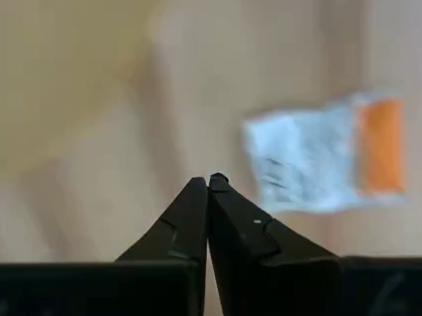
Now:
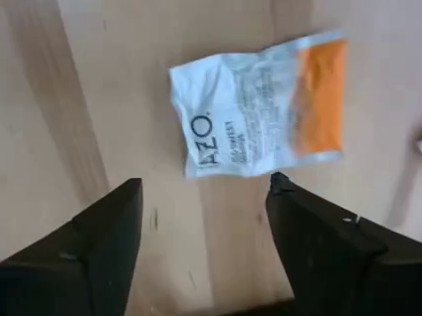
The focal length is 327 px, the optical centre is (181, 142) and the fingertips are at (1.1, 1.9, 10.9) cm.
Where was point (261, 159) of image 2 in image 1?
[325, 198]
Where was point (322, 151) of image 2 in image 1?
[385, 190]
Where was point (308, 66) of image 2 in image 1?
[365, 119]
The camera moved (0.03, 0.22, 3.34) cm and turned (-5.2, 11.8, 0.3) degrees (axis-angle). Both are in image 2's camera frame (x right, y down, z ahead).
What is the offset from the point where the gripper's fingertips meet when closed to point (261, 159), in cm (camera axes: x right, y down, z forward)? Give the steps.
Match in image 1: (325, 198)
Lens distortion: small, but the point shifts too little to triangulate reliably
Estimated depth ~ 16.4 cm
Right of the camera = (x - centre x) * depth / focal length = (261 - 181) * 16.4 / 327 = 4.0 cm
Down from the camera = (y - centre y) * depth / focal length = (159 - 142) * 16.4 / 327 = 0.9 cm
From the fingertips = (right, down, depth) - fingertips = (4.0, 0.9, 16.4) - (1.1, 1.9, 10.9) = (2.9, -1.0, 5.5) cm
Between the fingers? no
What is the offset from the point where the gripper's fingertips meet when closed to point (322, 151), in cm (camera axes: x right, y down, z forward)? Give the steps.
Match in image 1: (385, 190)
Lens distortion: small
With the camera's turn undone = (385, 190) rotated by (5.2, -11.8, -0.3) degrees = (300, 156)
Parallax in x = 300 - 322 = -22 px
Pixels from centre = 300 - 181 = 119 px
Depth = (focal length * move right - pixels from centre * move ahead) / parallax = (327 * 0.03 - 119 * 3.34) / (-22) = (9.81 - 397.46) / (-22) = -387.65 / (-22) = 17.6 cm
Right of the camera = (x - centre x) * depth / focal length = (322 - 181) * 17.6 / 327 = 7.6 cm
Down from the camera = (y - centre y) * depth / focal length = (151 - 142) * 17.6 / 327 = 0.5 cm
From the fingertips = (right, down, depth) - fingertips = (7.6, 0.5, 17.6) - (1.1, 1.9, 10.9) = (6.5, -1.4, 6.7) cm
Between the fingers? no
